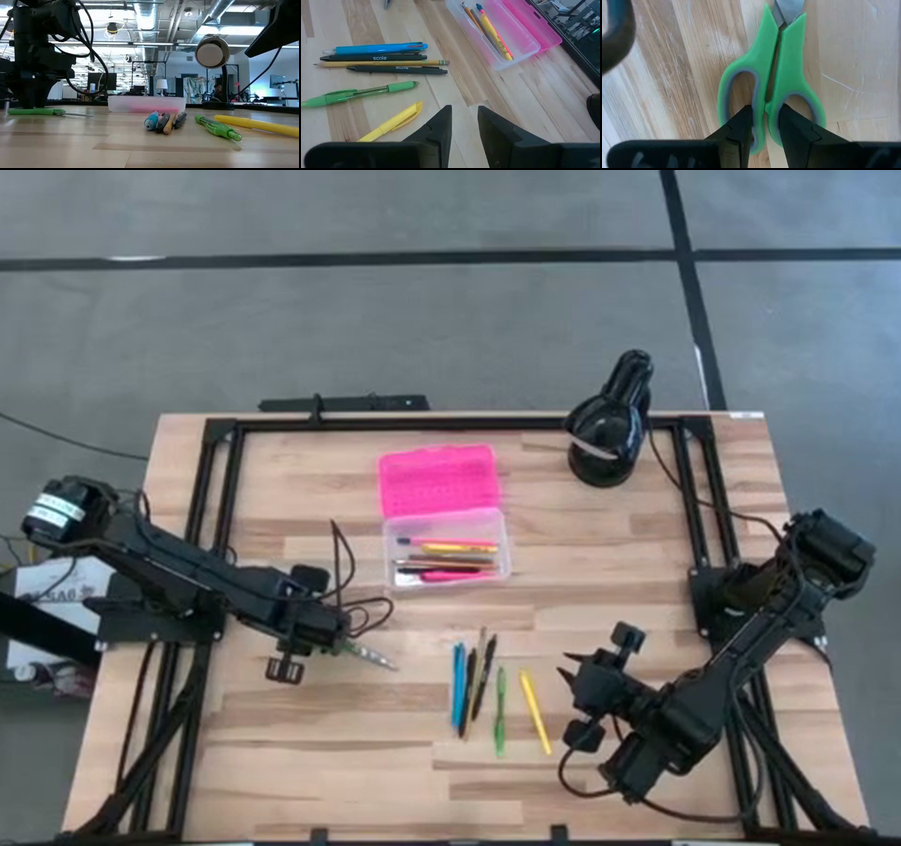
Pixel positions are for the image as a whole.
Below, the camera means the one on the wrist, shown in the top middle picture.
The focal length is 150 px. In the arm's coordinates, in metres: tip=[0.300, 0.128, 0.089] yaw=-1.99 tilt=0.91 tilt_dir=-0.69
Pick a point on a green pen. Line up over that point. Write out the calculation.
Green pen: pixel (362, 93)
Where the gripper would land: (430, 137)
Offset right in the picture ≈ -0.095 m
Offset up in the picture ≈ 0.048 m
Picture right, in the arm's axes = (cos(yaw), sin(yaw)) = (cos(-1.99), sin(-1.99)) = (-0.407, -0.913)
Picture up, in the arm's axes = (-sin(yaw), cos(yaw)) = (0.913, -0.407)
Move = offset right * picture right + offset up * picture up = -0.095 * (-0.407, -0.913) + 0.048 * (0.913, -0.407) = (0.082, 0.067) m
New position = tip + move = (0.300, 0.128) + (0.082, 0.067) = (0.382, 0.195) m
Distance to move = sqrt(0.082^2 + 0.067^2) = 0.106 m
Lined up before moving (within 0.02 m)? 0.106 >= 0.02, so no
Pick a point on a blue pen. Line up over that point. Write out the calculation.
Blue pen: pixel (375, 48)
Where the gripper would land: (430, 137)
Offset right in the picture ≈ -0.095 m
Offset up in the picture ≈ 0.123 m
Picture right, in the arm's axes = (cos(yaw), sin(yaw)) = (cos(-1.99), sin(-1.99)) = (-0.407, -0.913)
Picture up, in the arm's axes = (-sin(yaw), cos(yaw)) = (0.913, -0.407)
Move = offset right * picture right + offset up * picture up = -0.095 * (-0.407, -0.913) + 0.123 * (0.913, -0.407) = (0.151, 0.037) m
New position = tip + move = (0.300, 0.128) + (0.151, 0.037) = (0.451, 0.165) m
Distance to move = sqrt(0.151^2 + 0.037^2) = 0.155 m
Lined up before moving (within 0.02 m)? 0.155 >= 0.02, so no
